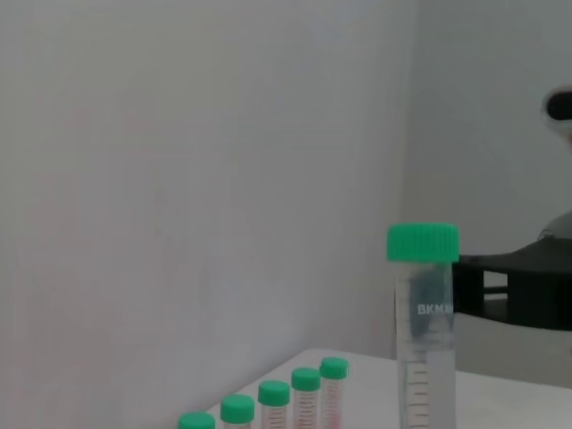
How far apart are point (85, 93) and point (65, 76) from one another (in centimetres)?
2.2

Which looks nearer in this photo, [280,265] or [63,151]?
[63,151]

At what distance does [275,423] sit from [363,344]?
660 millimetres

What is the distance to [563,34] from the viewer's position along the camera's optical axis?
3.399ft

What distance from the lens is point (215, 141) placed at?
619 millimetres

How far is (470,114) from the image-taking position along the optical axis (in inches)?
43.38

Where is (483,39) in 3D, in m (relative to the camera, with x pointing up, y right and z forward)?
(0.304, 0.344, 1.091)

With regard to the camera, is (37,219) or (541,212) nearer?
(37,219)

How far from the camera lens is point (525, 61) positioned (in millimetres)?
1062

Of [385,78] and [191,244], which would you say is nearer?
[191,244]

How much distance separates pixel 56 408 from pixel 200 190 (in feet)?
0.776

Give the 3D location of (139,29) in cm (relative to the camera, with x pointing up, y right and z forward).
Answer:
(15.3, -12.1, 51.2)

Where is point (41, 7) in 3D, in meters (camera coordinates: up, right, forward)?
(0.142, -0.168, 0.426)

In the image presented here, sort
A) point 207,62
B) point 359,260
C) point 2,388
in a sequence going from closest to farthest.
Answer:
point 2,388 < point 207,62 < point 359,260

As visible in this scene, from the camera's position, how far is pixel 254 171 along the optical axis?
69.0 centimetres

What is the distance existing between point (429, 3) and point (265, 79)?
1.868 ft

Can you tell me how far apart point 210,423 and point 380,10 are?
80.4cm

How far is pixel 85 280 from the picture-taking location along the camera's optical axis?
1.583ft

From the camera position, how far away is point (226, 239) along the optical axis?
650 millimetres

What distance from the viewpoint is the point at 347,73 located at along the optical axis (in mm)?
893

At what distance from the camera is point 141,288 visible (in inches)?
21.27

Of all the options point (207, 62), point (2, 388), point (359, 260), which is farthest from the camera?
point (359, 260)

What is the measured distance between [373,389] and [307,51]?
0.421 m
